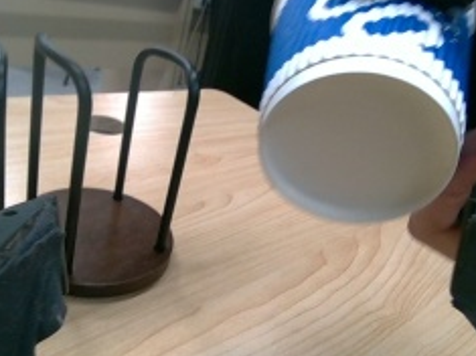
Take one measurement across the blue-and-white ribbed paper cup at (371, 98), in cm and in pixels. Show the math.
Real size ~ 5.3 cm
Edges: (267, 84), (463, 111)
Apparent size = sqrt((463 - 267)**2 + (111 - 84)**2) = 198 px
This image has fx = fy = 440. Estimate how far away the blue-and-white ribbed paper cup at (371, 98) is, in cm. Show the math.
Distance = focal length * real size / apparent size = 440 * 5.3 / 198 = 11.8 cm
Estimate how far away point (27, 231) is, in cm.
7.9
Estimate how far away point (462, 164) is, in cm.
14.6
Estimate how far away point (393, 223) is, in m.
0.44
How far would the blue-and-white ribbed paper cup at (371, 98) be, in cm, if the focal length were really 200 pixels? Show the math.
Distance = focal length * real size / apparent size = 200 * 5.3 / 198 = 5.4 cm
